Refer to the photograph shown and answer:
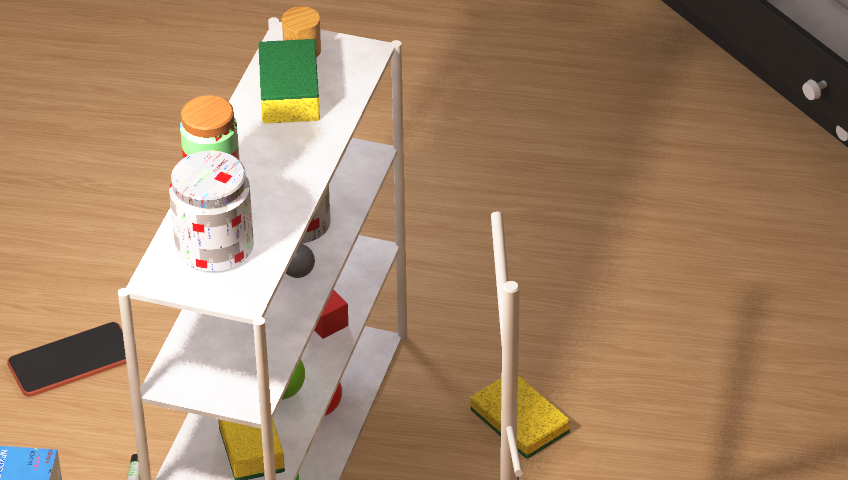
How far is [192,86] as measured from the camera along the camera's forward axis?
3.893 meters

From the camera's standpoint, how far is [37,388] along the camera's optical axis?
11.316 ft

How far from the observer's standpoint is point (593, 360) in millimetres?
3487

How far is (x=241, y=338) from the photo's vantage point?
3.060 metres

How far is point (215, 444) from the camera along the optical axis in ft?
10.367

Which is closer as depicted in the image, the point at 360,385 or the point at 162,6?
the point at 360,385

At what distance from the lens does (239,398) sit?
117.79 inches

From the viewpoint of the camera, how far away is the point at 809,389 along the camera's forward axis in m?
3.445

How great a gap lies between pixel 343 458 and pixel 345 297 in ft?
0.657

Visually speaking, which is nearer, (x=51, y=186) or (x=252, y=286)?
(x=252, y=286)

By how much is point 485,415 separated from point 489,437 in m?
0.028

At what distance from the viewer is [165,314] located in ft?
11.666

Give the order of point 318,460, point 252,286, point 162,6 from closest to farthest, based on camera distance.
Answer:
point 252,286, point 318,460, point 162,6

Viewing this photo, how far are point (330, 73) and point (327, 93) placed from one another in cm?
3.6

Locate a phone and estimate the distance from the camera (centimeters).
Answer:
(68,359), 348.6 centimeters

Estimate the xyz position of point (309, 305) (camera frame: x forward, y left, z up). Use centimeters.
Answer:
(309.7, 13.0, -7.5)

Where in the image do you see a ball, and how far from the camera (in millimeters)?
(301, 262), 3103 millimeters

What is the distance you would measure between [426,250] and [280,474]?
598 millimetres

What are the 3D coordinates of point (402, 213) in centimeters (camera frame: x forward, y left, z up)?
(336.3, 2.7, 3.3)
